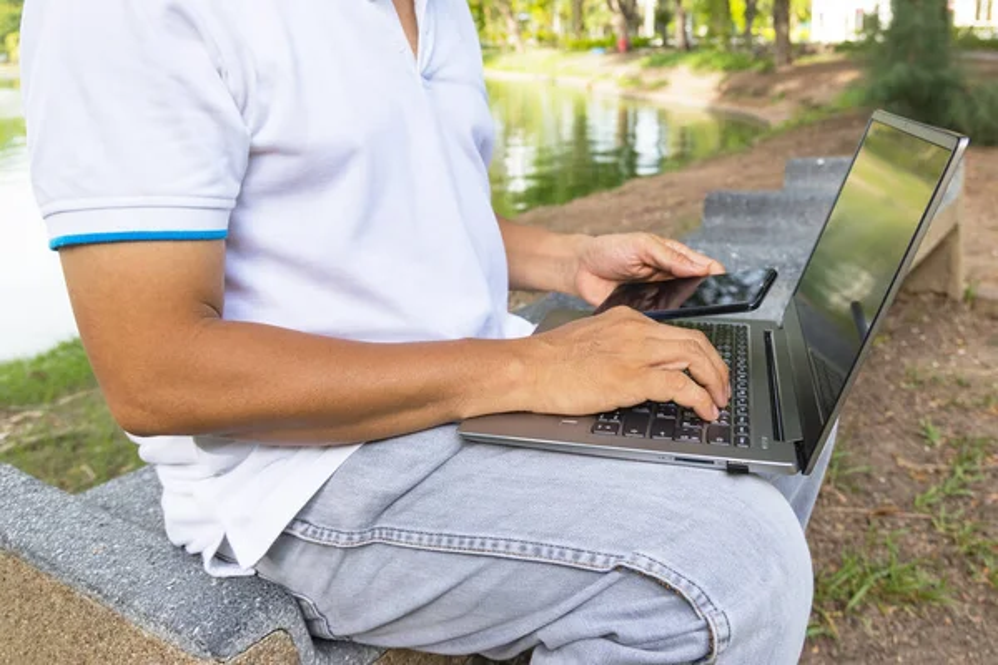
The z-distance from the camera to point (118, 147) is 800 mm.
The black smartphone at (694, 295) is at a depth of 1111 mm.
Relative to the camera, the laptop keyboard at (686, 418) sits at a depth of 899 mm.
Measured from the camera, point (162, 567) is 942 mm away.
Looking through the camera, point (318, 193) is about 883 mm away.
In this image, the depth of the silver laptop lid at (865, 261) is roughly 1073 mm.
Between the black smartphone at (694, 295) and the silver laptop lid at (865, 261), the distance is 127 mm.
The distance between the lens and point (563, 255) is 1196 mm.
